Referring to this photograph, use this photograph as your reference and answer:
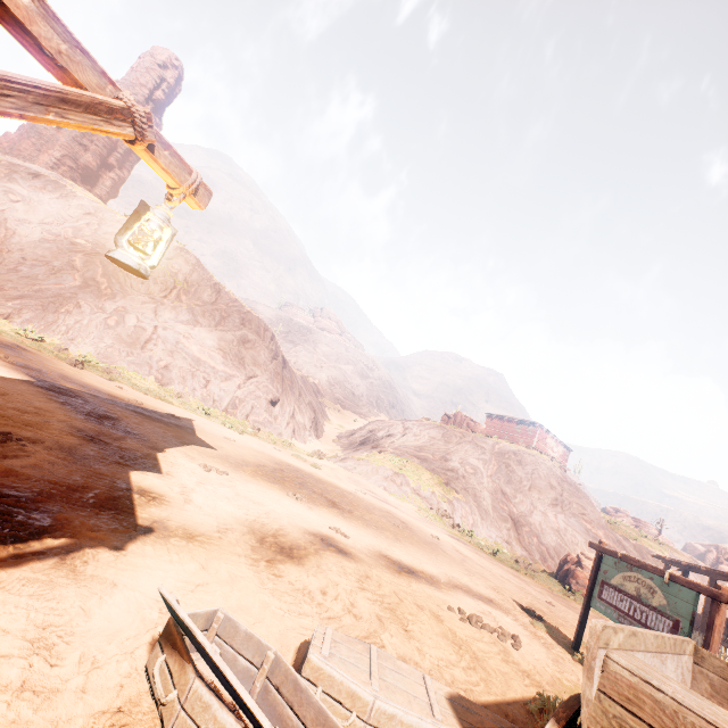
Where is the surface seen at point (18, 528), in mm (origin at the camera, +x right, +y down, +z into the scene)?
(-3281, 1562, 3459)

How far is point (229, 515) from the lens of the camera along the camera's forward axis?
6512mm

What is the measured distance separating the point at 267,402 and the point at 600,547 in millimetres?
25712

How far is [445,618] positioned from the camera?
5.90 meters

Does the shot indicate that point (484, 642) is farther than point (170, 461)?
No

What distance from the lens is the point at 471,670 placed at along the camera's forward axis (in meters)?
4.73

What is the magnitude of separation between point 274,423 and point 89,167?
45319 millimetres

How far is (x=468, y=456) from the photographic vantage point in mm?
30891

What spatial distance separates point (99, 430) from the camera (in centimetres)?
821

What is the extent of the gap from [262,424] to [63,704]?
27.1m

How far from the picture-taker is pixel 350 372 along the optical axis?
67062mm

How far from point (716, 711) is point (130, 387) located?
72.2ft

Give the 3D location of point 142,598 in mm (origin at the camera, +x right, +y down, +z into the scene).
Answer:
(-1983, 2105, 3262)

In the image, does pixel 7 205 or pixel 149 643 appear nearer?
pixel 149 643

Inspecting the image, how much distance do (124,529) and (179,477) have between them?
3.31 metres

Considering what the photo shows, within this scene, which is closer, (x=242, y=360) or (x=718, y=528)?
(x=242, y=360)

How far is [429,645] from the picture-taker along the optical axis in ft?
15.5

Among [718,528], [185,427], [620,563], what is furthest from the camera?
[718,528]

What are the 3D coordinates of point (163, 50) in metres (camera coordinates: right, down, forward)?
(-29.58, -46.17, 53.62)

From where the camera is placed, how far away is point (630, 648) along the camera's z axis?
246 centimetres

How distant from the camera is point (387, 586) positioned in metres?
5.98

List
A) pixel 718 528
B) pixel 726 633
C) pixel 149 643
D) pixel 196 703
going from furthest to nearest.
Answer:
1. pixel 718 528
2. pixel 726 633
3. pixel 149 643
4. pixel 196 703

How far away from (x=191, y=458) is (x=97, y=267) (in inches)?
1024
